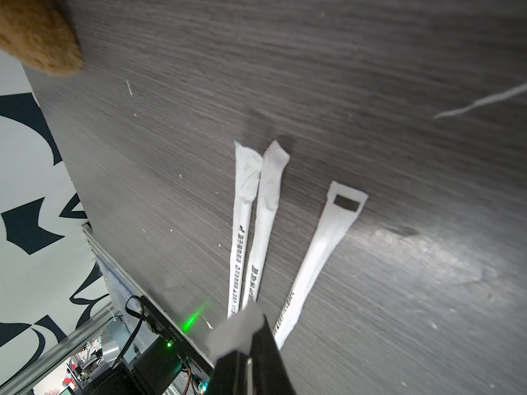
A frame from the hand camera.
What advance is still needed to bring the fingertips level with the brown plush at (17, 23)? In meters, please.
around 0.116 meters
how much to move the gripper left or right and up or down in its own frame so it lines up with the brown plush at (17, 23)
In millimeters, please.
left: 157 millimeters; up: 118 millimeters
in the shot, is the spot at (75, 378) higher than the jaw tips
no
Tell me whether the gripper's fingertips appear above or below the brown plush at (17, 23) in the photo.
below
